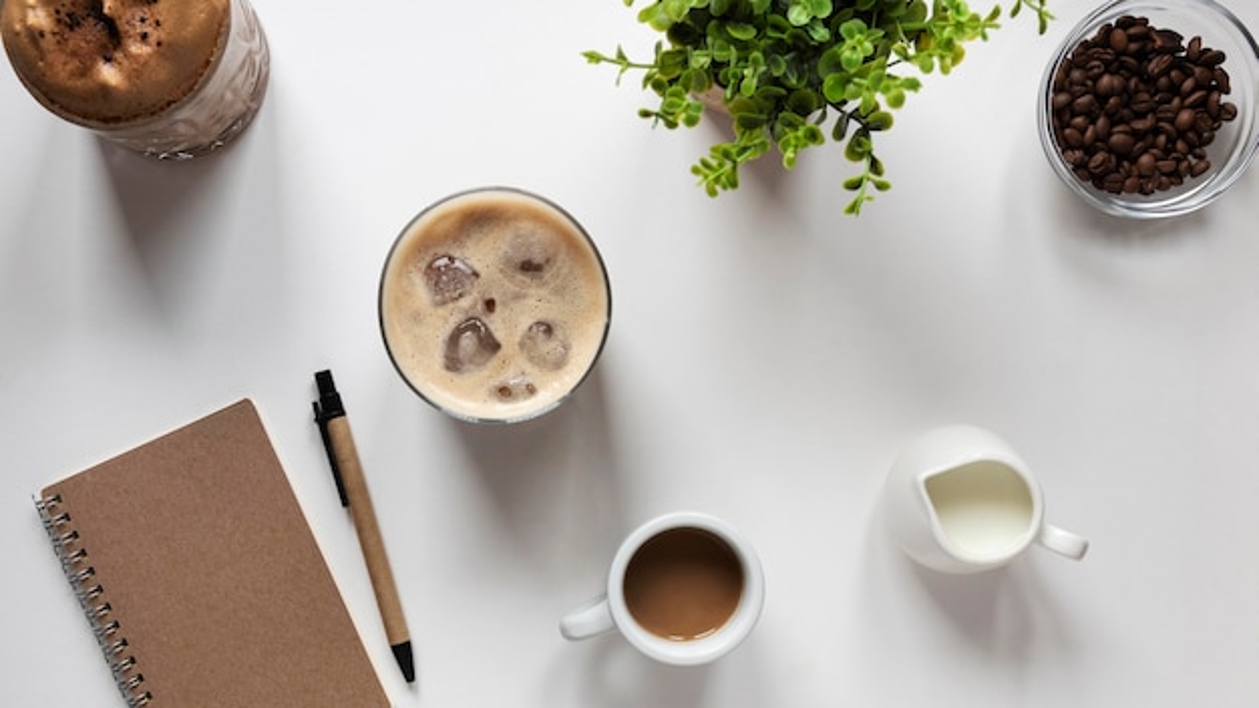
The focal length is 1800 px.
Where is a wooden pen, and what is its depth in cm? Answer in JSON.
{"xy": [363, 515], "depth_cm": 71.3}
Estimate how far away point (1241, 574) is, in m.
0.730
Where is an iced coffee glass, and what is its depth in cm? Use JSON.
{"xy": [493, 304], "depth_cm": 68.5}
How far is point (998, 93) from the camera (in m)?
0.723
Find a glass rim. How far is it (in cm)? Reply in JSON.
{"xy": [395, 252], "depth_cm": 67.6}
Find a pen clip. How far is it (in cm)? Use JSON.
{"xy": [322, 419], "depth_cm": 71.1}
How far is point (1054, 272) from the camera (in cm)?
72.8
